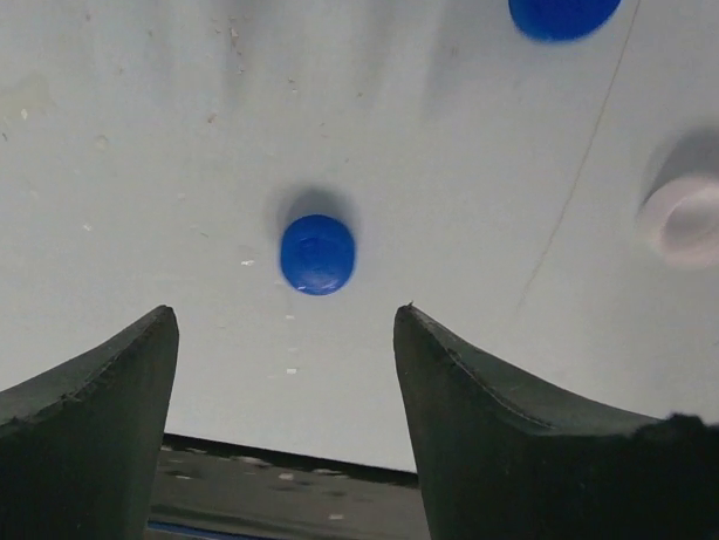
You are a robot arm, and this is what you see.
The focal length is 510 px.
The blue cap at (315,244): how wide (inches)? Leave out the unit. 1.1
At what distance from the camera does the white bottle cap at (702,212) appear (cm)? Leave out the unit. 17.9
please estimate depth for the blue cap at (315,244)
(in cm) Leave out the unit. 18.8
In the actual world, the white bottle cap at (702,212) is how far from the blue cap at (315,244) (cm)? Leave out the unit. 13.9
